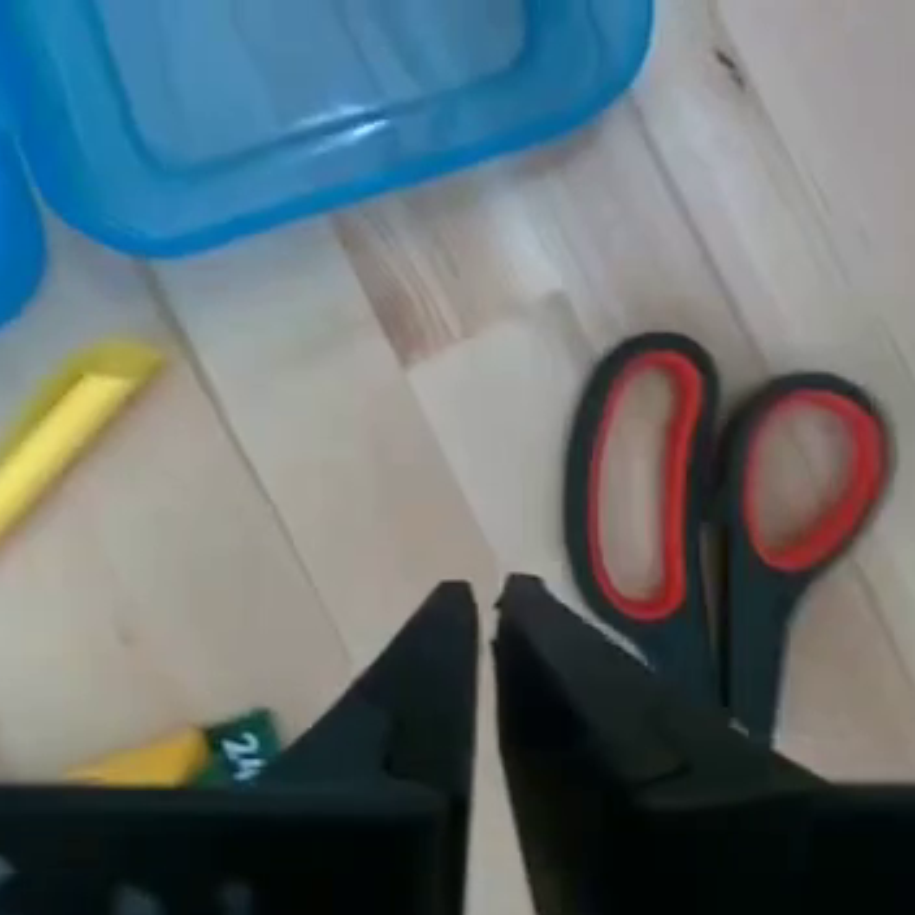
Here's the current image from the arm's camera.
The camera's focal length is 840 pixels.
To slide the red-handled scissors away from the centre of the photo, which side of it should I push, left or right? left
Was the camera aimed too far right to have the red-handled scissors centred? no
